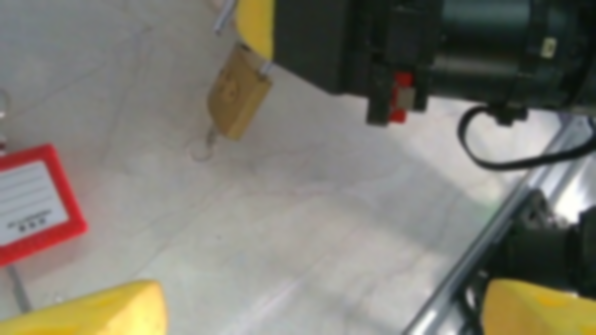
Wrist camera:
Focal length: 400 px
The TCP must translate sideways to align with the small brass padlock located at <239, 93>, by 0.04 meters left.
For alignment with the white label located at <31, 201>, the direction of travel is left.
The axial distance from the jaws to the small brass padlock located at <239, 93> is 0.14 meters.
